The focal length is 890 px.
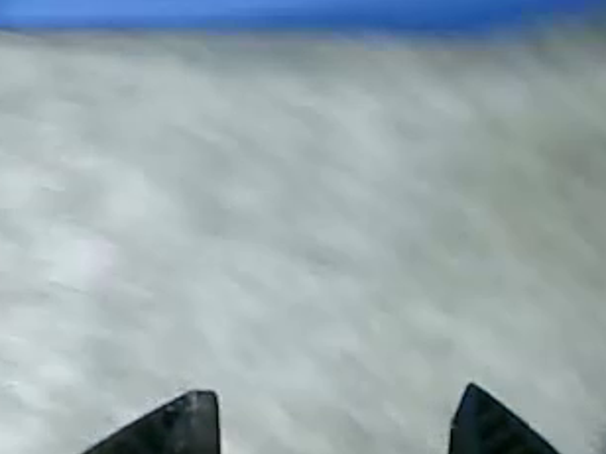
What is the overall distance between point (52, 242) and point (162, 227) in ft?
0.08

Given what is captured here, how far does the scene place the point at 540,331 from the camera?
213 millimetres

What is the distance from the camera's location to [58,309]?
206mm

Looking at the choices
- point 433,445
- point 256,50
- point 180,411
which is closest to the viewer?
point 180,411

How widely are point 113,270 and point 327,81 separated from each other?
6.5cm

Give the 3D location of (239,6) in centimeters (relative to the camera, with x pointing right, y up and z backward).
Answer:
(-1.3, 4.4, -17.9)

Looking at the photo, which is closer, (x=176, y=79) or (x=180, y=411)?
(x=180, y=411)

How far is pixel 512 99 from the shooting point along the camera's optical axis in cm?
19.8

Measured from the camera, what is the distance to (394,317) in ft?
0.69

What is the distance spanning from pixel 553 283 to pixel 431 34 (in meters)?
0.06

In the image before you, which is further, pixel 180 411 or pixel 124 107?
pixel 124 107

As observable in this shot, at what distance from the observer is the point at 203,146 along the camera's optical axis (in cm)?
19.8

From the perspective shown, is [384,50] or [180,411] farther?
[384,50]

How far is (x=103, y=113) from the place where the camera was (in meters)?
0.20

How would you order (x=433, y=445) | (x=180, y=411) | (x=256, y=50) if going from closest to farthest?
(x=180, y=411) < (x=256, y=50) < (x=433, y=445)

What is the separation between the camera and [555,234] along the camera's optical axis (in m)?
0.21

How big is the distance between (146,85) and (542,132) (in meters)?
0.09

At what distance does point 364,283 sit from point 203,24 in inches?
2.73

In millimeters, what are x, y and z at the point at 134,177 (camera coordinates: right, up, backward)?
(-38, 11, -199)

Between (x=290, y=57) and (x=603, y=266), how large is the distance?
3.37 inches

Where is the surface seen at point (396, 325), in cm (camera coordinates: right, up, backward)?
(2.2, -2.3, -21.1)

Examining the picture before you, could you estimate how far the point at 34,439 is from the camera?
0.706ft

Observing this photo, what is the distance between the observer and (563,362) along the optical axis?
0.21m
